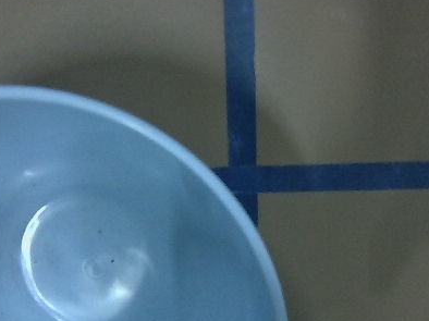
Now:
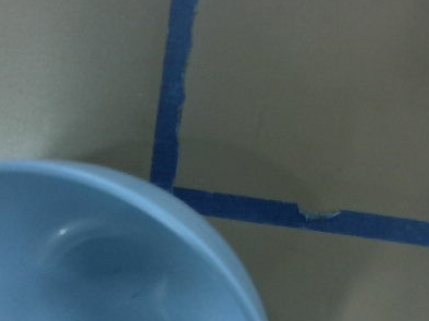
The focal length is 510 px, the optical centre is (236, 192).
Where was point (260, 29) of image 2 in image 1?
out of view
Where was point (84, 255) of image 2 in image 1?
out of view
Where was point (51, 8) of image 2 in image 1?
out of view
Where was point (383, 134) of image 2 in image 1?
out of view
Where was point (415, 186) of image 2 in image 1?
out of view
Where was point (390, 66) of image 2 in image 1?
out of view
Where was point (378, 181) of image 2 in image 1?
out of view
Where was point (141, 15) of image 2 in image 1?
out of view
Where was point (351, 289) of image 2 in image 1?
out of view
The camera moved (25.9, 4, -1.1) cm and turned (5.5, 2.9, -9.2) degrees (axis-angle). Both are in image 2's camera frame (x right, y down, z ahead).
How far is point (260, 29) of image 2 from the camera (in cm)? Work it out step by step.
Same point in image 1: out of view, so can't triangulate
Estimated depth ≈ 18.9 cm
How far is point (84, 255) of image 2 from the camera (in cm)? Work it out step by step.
Same point in image 1: out of view, so can't triangulate
Estimated depth ≈ 19.7 cm
